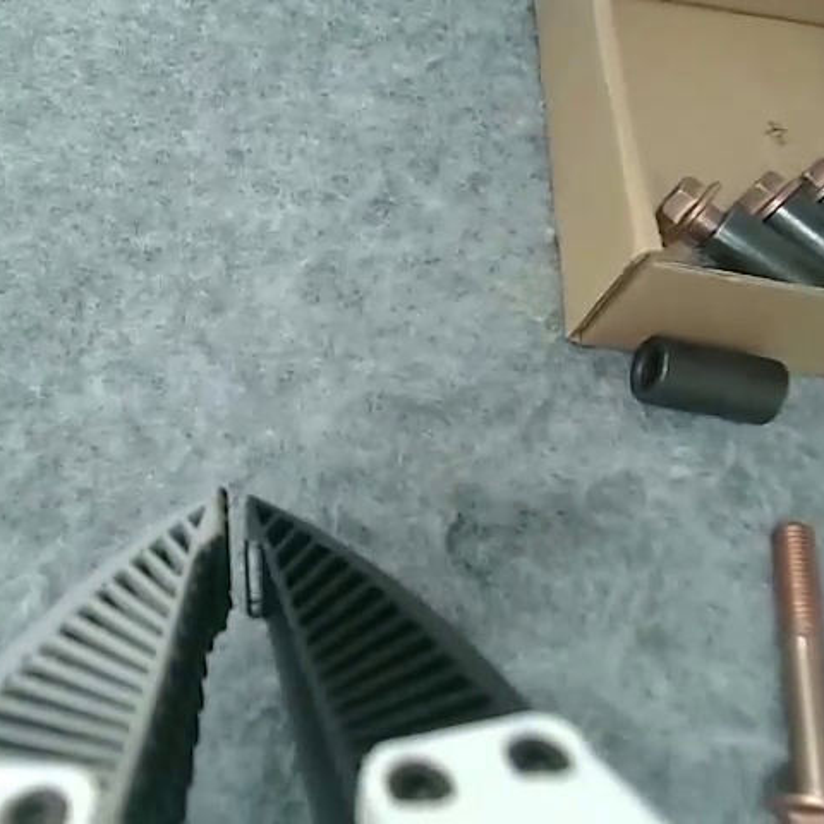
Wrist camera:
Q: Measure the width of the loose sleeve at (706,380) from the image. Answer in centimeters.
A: 1.7 centimeters
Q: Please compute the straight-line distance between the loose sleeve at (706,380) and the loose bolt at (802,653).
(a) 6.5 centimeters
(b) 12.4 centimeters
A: (a) 6.5 centimeters
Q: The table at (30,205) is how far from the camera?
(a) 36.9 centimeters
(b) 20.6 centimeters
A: (b) 20.6 centimeters
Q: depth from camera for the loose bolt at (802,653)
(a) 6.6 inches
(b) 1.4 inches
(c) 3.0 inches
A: (a) 6.6 inches
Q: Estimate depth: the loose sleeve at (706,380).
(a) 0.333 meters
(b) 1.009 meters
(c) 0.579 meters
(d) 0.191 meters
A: (d) 0.191 meters
